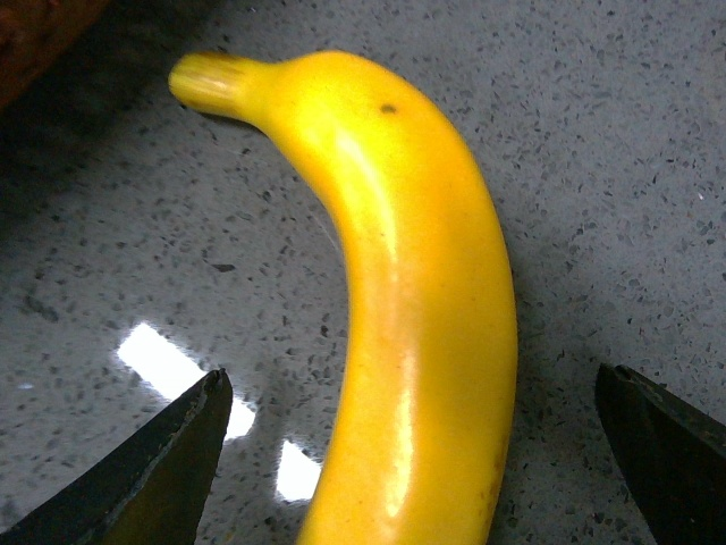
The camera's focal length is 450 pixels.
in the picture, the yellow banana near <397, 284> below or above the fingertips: above
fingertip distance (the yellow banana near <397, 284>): 23mm
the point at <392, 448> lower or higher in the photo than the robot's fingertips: lower
